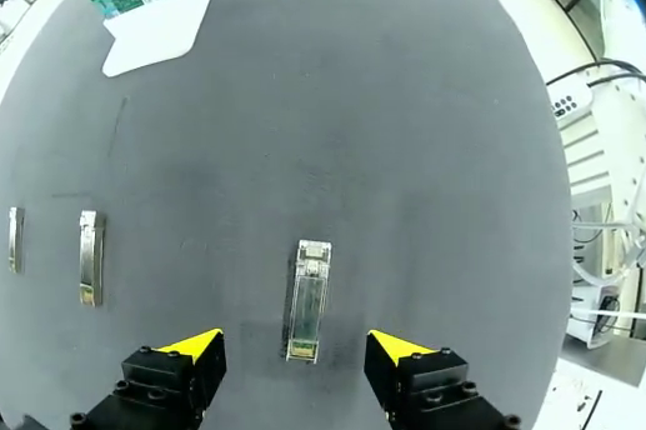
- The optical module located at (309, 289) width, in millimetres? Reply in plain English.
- Close to 16 mm.
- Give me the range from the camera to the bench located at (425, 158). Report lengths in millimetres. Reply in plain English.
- The camera is 127 mm from the bench located at (425, 158).
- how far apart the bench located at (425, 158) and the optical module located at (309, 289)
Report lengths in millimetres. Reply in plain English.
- Around 92 mm.
